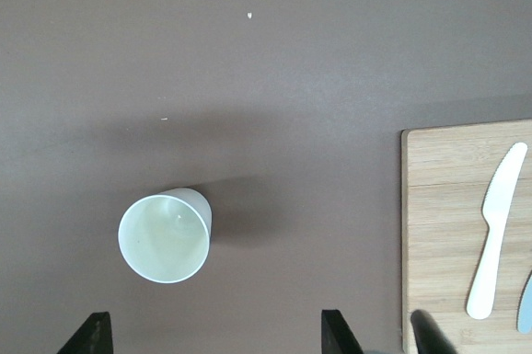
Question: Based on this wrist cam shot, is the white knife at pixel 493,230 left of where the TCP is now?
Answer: nope

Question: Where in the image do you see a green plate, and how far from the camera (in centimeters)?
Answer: I can't spot any green plate.

